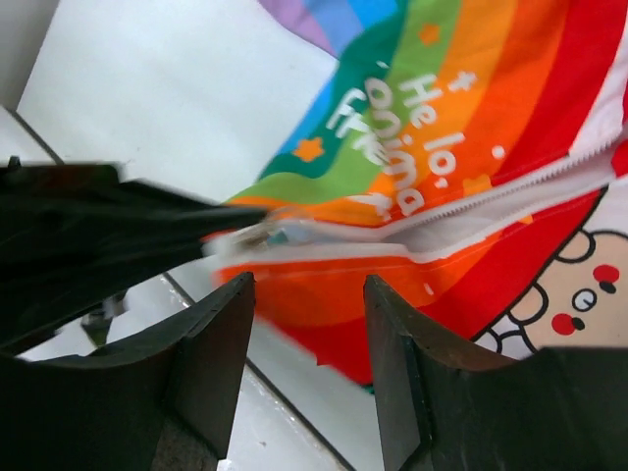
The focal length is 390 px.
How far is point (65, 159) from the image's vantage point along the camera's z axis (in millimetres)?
529

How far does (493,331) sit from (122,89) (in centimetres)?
49.7

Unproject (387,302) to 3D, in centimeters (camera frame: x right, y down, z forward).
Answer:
(1.8, 2.0, 10.9)

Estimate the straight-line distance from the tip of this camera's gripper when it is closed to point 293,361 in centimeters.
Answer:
24.2

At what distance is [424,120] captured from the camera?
0.291 metres

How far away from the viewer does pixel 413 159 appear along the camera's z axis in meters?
0.294

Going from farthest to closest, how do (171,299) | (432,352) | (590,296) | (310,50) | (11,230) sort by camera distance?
(171,299) → (310,50) → (590,296) → (11,230) → (432,352)

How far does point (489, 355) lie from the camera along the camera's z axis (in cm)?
7.4

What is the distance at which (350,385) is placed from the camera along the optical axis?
342mm

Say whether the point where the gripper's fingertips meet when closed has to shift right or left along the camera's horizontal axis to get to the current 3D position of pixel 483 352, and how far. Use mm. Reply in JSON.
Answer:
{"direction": "right", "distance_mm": 38}

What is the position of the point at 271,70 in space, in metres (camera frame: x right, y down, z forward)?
(-0.052, -0.164, 0.387)

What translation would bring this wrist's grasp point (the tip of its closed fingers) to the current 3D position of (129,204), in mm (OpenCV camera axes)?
(-80, -32, 20)

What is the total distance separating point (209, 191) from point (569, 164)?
0.331 metres

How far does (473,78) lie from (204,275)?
1.037 feet

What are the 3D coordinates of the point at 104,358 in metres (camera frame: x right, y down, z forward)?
(-0.038, 0.022, 0.067)

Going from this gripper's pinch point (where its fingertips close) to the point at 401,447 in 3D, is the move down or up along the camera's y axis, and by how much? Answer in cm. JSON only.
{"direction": "down", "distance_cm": 2.5}

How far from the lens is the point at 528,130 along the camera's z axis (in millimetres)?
270

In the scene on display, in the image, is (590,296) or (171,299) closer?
(590,296)

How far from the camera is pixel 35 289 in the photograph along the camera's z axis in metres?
0.128

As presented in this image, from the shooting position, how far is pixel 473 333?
249mm

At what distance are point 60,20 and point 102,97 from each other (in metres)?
0.157

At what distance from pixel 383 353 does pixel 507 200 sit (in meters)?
0.221

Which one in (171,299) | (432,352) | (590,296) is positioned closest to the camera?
(432,352)

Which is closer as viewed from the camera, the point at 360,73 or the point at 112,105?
the point at 360,73

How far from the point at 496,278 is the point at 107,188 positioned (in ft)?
0.755

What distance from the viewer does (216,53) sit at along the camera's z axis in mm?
418
